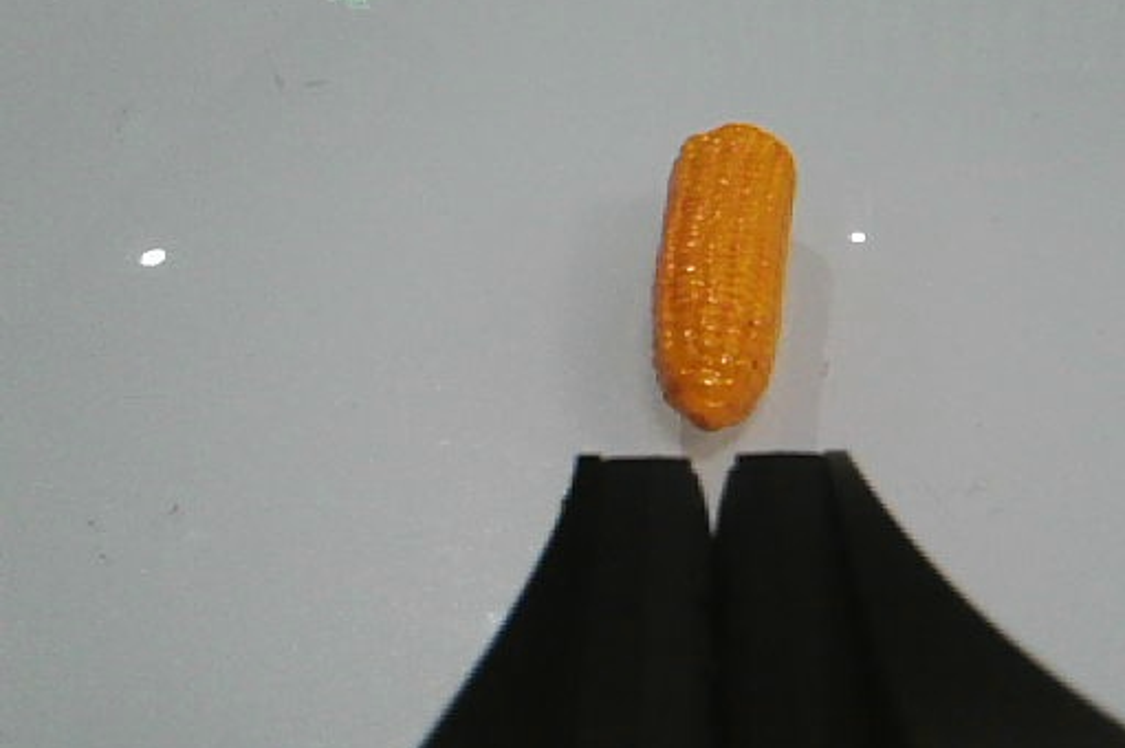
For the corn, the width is 4.1 cm.
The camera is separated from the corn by 33.4 cm.
